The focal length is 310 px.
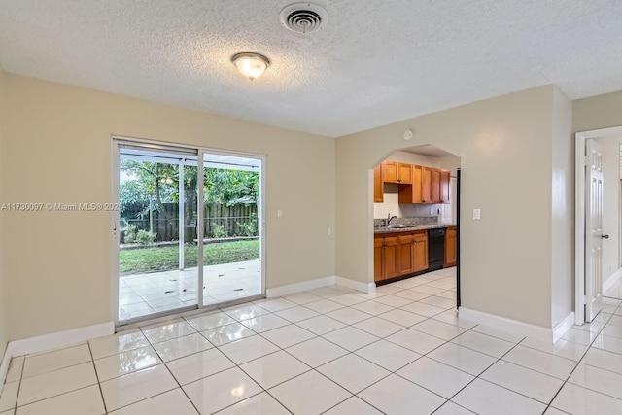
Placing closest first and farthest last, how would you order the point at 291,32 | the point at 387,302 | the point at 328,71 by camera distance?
the point at 291,32 < the point at 328,71 < the point at 387,302

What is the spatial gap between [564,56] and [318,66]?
2.02 meters

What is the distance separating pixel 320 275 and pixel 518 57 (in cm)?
394

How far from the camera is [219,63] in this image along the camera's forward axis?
104 inches

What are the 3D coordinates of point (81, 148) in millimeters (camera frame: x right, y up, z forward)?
(-2379, 614, 3164)

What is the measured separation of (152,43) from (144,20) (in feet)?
0.97

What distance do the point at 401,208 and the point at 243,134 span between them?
4129mm

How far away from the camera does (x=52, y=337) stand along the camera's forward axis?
297 cm

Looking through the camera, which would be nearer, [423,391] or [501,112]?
[423,391]

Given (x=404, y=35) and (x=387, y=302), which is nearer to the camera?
(x=404, y=35)

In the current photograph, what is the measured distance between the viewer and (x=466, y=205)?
12.1 feet

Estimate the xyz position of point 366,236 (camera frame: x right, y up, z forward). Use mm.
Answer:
(903, -471, 4941)

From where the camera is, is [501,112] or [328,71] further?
[501,112]

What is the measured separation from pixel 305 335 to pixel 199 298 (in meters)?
1.62

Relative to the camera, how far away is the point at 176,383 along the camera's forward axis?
2.37 meters

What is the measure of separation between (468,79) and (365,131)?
207cm

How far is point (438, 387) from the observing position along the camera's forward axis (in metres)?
2.30

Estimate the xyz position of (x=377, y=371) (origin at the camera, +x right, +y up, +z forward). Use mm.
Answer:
(549, -1353, 2520)

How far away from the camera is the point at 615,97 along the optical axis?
3.24 metres

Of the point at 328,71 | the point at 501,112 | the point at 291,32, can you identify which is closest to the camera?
the point at 291,32

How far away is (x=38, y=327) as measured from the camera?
2918 millimetres

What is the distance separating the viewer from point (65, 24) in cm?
206

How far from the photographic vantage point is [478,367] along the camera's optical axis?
2576mm
